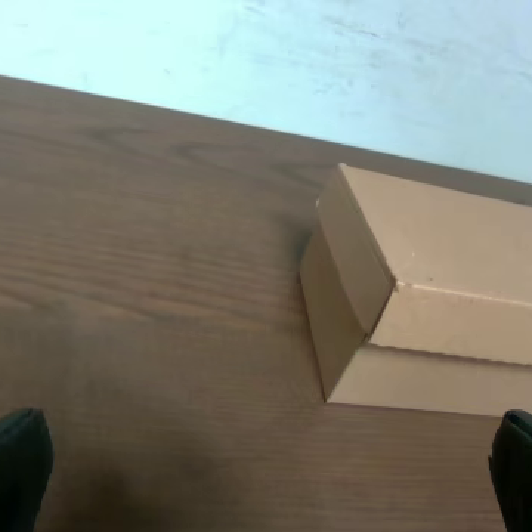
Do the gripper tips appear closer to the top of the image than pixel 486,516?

yes

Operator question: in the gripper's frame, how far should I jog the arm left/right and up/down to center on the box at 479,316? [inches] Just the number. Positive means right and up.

4.5, -2.6

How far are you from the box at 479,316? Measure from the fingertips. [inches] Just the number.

7.8

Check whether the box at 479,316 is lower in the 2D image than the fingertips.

no

